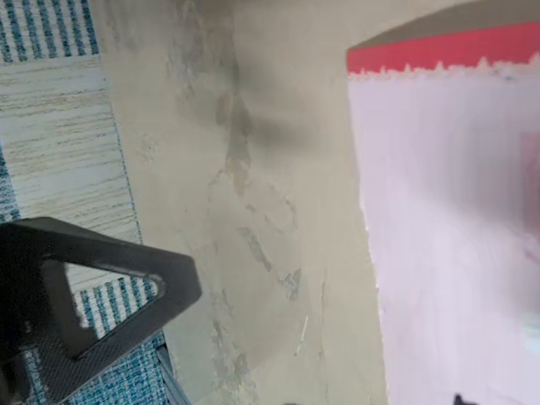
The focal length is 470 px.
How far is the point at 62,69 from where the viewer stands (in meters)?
0.586

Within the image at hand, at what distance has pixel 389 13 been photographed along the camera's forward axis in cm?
13.3

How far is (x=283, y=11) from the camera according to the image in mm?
187

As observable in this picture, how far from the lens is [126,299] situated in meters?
0.673

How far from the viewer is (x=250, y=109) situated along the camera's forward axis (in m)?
0.238

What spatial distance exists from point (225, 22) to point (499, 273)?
0.175m

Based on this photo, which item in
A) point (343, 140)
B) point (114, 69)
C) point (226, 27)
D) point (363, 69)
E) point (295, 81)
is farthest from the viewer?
point (114, 69)

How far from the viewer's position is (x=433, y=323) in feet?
0.505

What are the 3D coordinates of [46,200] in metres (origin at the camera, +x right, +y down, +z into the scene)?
(-0.240, -0.006, 0.609)

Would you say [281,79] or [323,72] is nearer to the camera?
[323,72]

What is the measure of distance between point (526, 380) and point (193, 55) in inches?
9.28

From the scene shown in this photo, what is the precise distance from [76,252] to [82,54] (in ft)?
1.491

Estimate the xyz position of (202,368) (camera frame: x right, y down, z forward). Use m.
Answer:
(-0.056, 0.142, 0.480)

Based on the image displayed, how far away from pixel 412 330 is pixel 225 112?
0.507 ft

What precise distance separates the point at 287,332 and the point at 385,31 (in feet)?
0.584

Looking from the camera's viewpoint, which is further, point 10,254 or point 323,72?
point 10,254

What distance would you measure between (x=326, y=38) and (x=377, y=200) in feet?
0.187

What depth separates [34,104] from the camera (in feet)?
1.912

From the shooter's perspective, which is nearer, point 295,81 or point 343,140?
point 343,140

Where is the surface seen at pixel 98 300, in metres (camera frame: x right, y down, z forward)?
(-0.198, 0.109, 0.660)

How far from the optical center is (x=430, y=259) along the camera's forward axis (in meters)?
0.146

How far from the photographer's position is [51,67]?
58.1 centimetres

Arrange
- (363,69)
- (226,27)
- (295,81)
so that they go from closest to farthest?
1. (363,69)
2. (295,81)
3. (226,27)
